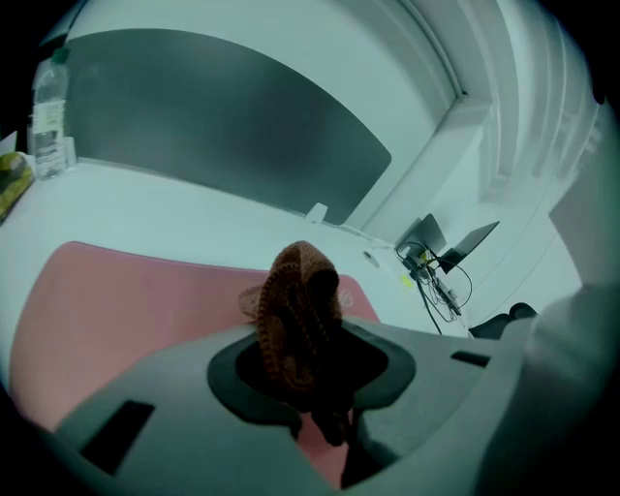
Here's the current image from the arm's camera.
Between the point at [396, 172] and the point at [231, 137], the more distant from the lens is the point at [396, 172].
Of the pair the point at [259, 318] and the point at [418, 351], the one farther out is the point at [259, 318].
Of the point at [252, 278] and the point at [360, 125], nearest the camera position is the point at [252, 278].
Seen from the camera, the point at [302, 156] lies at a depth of 0.249 m.
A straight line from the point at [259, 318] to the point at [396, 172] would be 0.883 m long.
